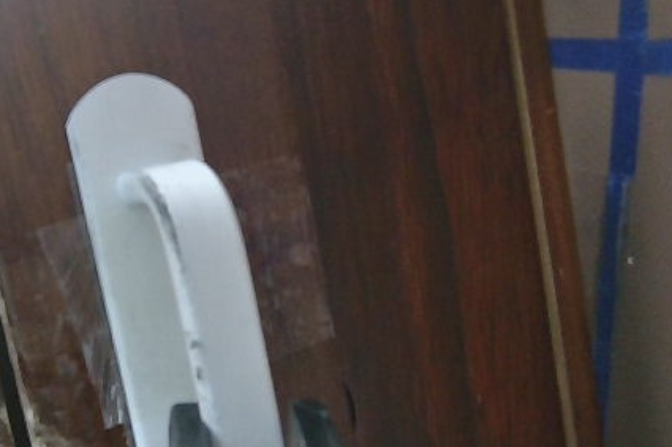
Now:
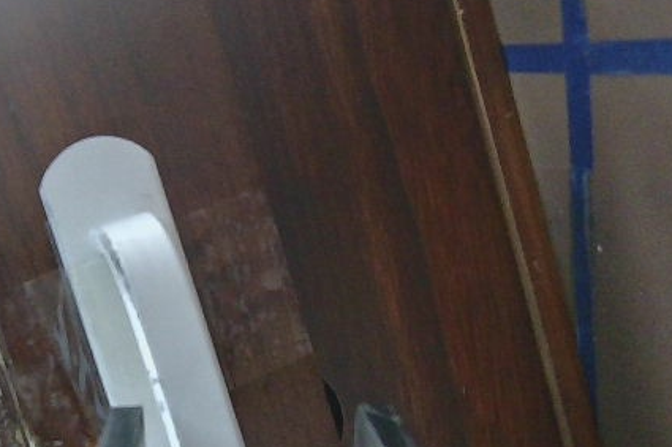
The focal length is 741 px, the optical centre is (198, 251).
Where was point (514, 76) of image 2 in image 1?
[558, 72]
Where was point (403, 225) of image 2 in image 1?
[435, 216]
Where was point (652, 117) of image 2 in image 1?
out of view
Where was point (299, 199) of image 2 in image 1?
[332, 177]
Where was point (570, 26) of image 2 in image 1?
[627, 21]
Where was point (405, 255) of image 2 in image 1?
[434, 248]
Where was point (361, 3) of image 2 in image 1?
out of view
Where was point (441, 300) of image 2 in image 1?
[466, 301]
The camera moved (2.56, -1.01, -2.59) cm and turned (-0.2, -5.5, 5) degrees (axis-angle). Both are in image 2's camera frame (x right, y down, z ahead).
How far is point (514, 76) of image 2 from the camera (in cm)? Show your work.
Match in image 1: (558, 72)
Lens distortion: small
With the camera's turn undone = (558, 72) rotated by (0.2, 5.5, -5) degrees = (632, 24)
Disparity in x = 632 - 514 = 118 px
Pixels from centre = 632 - 198 = 434 px
Depth = (focal length * move right - pixels from centre * move ahead) / disparity = (741 * 2.56 - 434 * (-2.59)) / 118 = (1896.96 - (-1124.06)) / 118 = 3021.02 / 118 = 25.6 cm
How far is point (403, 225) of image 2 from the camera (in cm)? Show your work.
Match in image 1: (435, 216)
Lens distortion: small
With the camera's turn undone = (435, 216) rotated by (0.2, 5.5, -5) degrees = (512, 188)
Disparity in x = 512 - 403 = 109 px
Pixels from centre = 512 - 198 = 314 px
Depth = (focal length * move right - pixels from centre * move ahead) / disparity = (741 * 2.56 - 314 * (-2.59)) / 109 = (1896.96 - (-813.26)) / 109 = 2710.22 / 109 = 24.9 cm
